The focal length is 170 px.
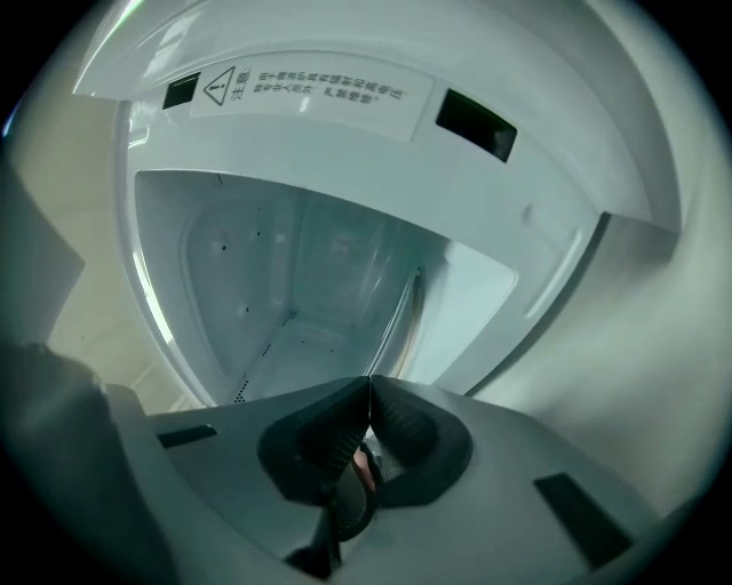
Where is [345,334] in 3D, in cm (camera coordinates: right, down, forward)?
(-4.2, 9.3, 37.4)

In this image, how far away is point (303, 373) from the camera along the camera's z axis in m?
0.288

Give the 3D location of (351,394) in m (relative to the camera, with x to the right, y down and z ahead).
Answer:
(-0.007, 0.052, 0.080)

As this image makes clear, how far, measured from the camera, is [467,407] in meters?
0.058

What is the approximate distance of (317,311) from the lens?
1.197 ft

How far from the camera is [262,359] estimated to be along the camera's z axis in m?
0.268

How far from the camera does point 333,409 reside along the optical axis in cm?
6.7

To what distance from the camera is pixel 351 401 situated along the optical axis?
8.0 cm

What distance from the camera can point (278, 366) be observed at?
0.275 metres

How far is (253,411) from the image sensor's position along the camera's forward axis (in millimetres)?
51

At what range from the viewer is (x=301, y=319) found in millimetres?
368

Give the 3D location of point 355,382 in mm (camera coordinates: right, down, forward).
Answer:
(-6, 50, 90)
